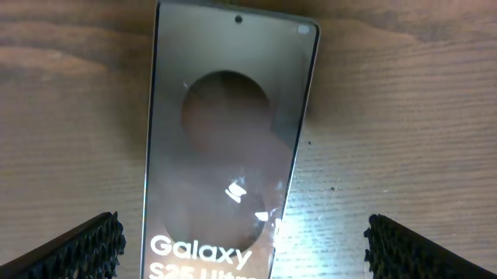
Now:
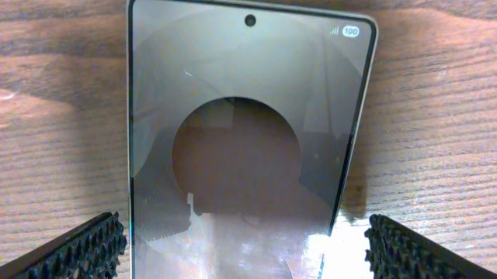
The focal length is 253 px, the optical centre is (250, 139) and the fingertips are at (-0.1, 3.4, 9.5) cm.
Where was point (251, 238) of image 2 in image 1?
[235, 174]
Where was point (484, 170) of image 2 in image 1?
[394, 135]
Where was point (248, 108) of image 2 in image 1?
[236, 78]
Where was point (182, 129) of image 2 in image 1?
[189, 92]
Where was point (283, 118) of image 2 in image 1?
[258, 85]
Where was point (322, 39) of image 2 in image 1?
[285, 34]
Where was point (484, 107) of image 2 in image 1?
[392, 90]
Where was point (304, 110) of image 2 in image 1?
[273, 80]
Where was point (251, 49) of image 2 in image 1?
[238, 37]
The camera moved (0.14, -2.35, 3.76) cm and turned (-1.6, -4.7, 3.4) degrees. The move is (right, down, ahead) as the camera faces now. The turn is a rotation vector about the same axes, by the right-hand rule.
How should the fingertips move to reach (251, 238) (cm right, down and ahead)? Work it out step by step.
In image 1: (235, 174)
Lens distortion: small
Corrected for the turn = (235, 174) rotated by (1.6, 4.7, -3.4) degrees = (258, 167)
Disparity in y = 167 − 238 = -71 px
Pixels from centre = 167 − 139 = 28 px
Depth = (focal length × move down − pixels from centre × move ahead) ÷ disparity = (253 × (-2.35) − 28 × 3.76) ÷ (-71) = (-594.55 − 105.28) ÷ (-71) = -699.83 ÷ (-71) = 9.9 cm
Right of the camera = (x − centre x) × depth ÷ focal length = (251 − 250) × 9.9 ÷ 253 = 0.0 cm
Down from the camera = (y − centre y) × depth ÷ focal length = (238 − 139) × 9.9 ÷ 253 = 3.9 cm
Offset = (right, down, depth) − fingertips = (0.0, 3.9, 9.9) − (-0.1, 3.4, 9.5) = (0.1, 0.5, 0.4) cm
If I closed now, would that point be between the fingertips? yes
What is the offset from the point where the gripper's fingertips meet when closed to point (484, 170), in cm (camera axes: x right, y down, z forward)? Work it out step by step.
In image 1: (394, 135)
Lens distortion: small
Corrected for the turn = (394, 135) rotated by (1.6, 4.7, -3.4) degrees = (422, 118)
Disparity in x = 422 − 484 = -62 px
Pixels from centre = 422 − 250 = 172 px
Depth = (focal length × move right − pixels from centre × move ahead) ÷ disparity = (253 × 0.14 − 172 × 3.76) ÷ (-62) = (35.42 − 646.72) ÷ (-62) = -611.3 ÷ (-62) = 9.9 cm
Right of the camera ≈ 9.3 cm
Down from the camera ≈ 1.2 cm
Offset = (right, down, depth) − fingertips = (9.3, 1.2, 9.9) − (-0.1, 3.4, 9.5) = (9.4, -2.2, 0.4) cm
If I closed now, would that point be between the fingertips? no
